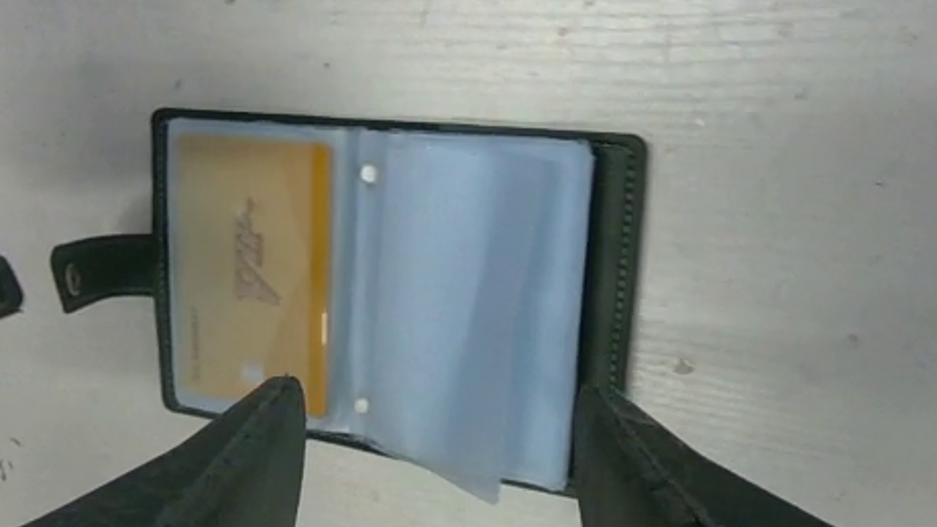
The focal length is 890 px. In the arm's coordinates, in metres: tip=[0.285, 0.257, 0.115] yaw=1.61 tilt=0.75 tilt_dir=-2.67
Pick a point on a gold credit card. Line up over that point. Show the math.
Gold credit card: at (253, 184)
Where the gripper would land: (572, 286)
Offset right in the image ≈ -0.101 m
Offset up in the image ≈ 0.024 m
Image right, in the arm's axes = (cos(yaw), sin(yaw)) = (cos(1.61), sin(1.61)) = (-0.039, 0.999)
Image up, in the arm's axes = (-sin(yaw), cos(yaw)) = (-0.999, -0.039)
Move = offset right × image right + offset up × image up = -0.101 × (-0.039, 0.999) + 0.024 × (-0.999, -0.039) = (-0.020, -0.102) m
Target = tip + move = (0.285, 0.257) + (-0.020, -0.102) = (0.265, 0.155) m
Distance to move = √((-0.020)² + (-0.102)²) = 0.104 m
Lined up to begin with (within 0.02 m)? 0.104 ≥ 0.02, so no
